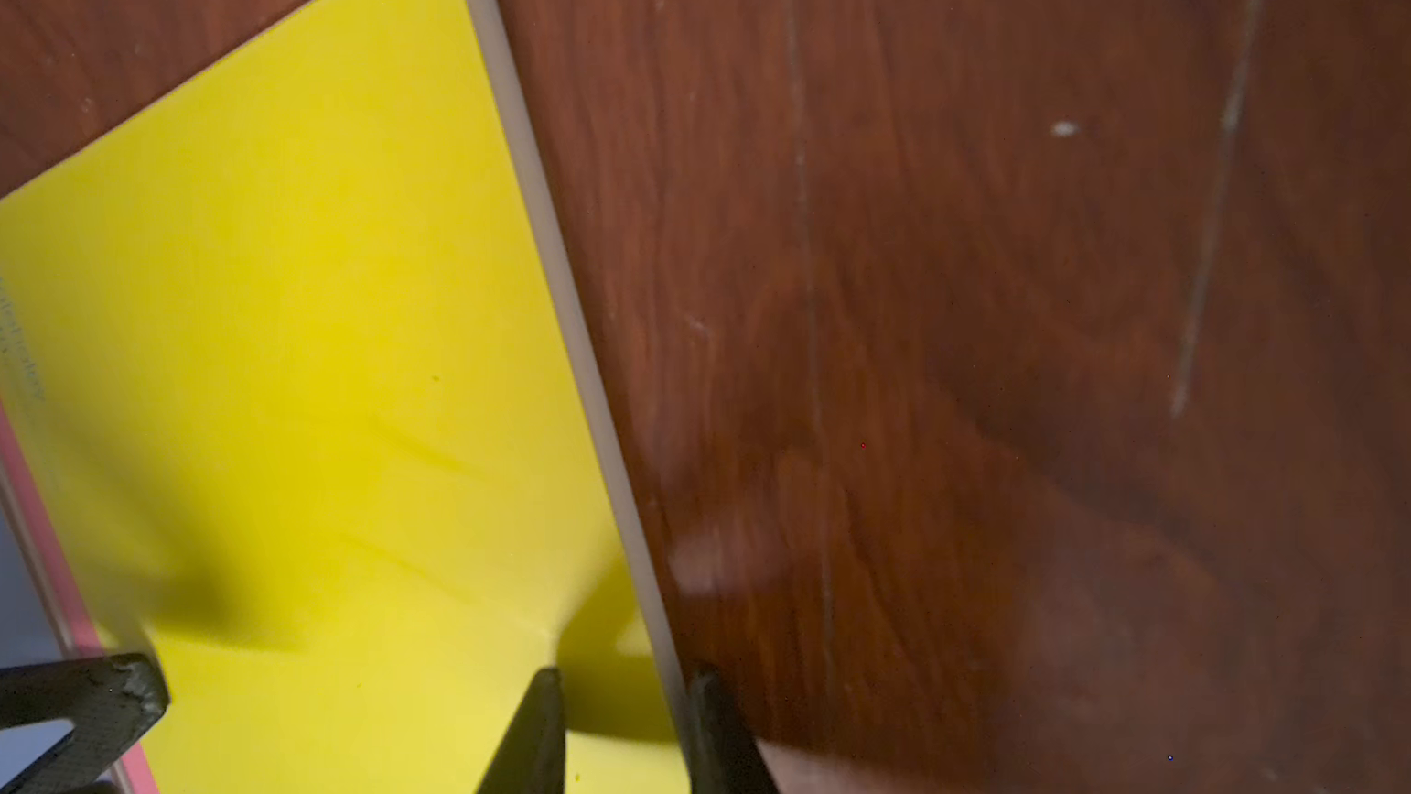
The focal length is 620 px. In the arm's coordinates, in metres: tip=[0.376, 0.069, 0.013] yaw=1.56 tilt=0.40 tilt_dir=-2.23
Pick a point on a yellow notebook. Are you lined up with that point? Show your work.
Yellow notebook: pixel (267, 329)
Going straight down, the gripper lands at: (642, 710)
Error right in the picture ≈ -0.067 m
Error up in the picture ≈ 0.051 m
Picture right, in the arm's axes = (cos(yaw), sin(yaw)) = (cos(1.56), sin(1.56)) = (0.011, 1.000)
Picture up, in the arm's axes = (-sin(yaw), cos(yaw)) = (-1.000, 0.011)
Move = error right × picture right + error up × picture up = -0.067 × (0.011, 1.000) + 0.051 × (-1.000, 0.011) = (-0.052, -0.066) m
Goal = tip + move = (0.376, 0.069) + (-0.052, -0.066) = (0.324, 0.003) m
Length of the move = √((-0.052)² + (-0.066)²) = 0.084 m
Lined up (within 0.02 m)? 0.084 ≥ 0.02, so no
